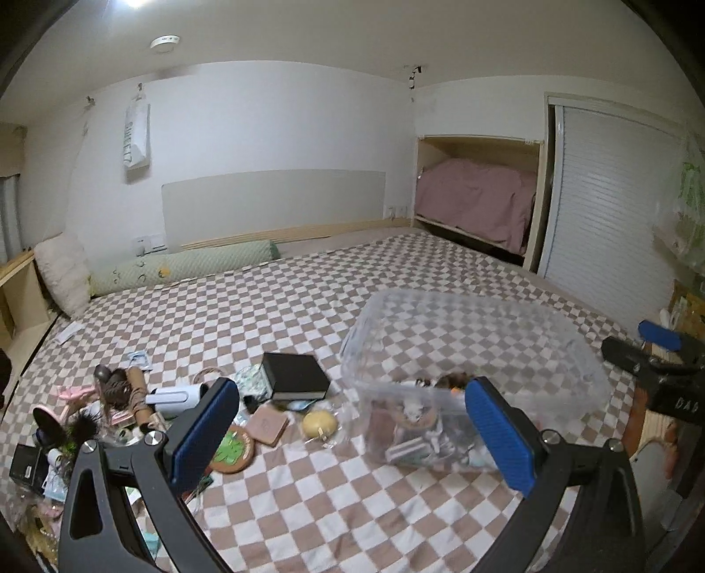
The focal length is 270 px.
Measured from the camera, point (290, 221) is 1272 mm away.
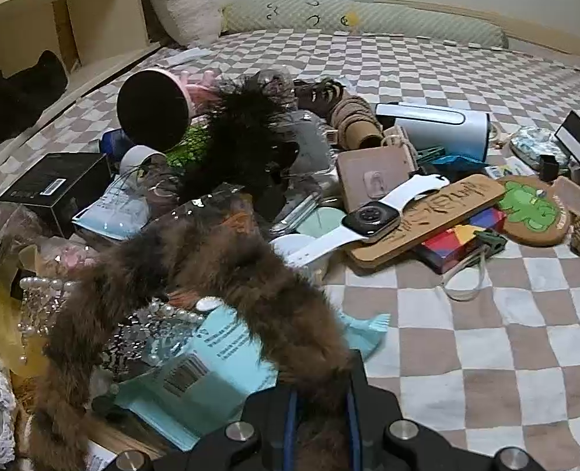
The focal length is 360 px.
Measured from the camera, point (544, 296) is 230 mm away.
